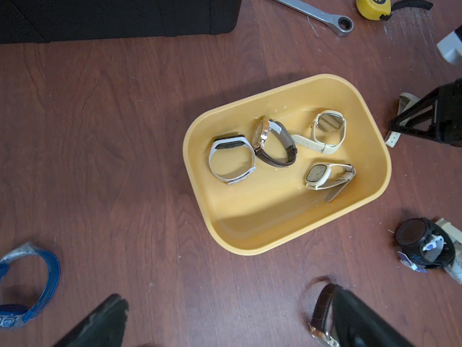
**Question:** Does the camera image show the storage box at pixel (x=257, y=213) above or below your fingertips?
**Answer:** Above.

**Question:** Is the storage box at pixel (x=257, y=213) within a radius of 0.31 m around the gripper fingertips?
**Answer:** Yes.

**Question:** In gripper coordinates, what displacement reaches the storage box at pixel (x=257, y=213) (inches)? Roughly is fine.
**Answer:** Right 1 in, down 4 in, forward 7 in.

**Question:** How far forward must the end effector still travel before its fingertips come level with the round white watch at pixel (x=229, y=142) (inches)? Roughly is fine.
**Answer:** Approx. 9 in.

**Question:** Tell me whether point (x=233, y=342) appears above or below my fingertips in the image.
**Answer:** Below.

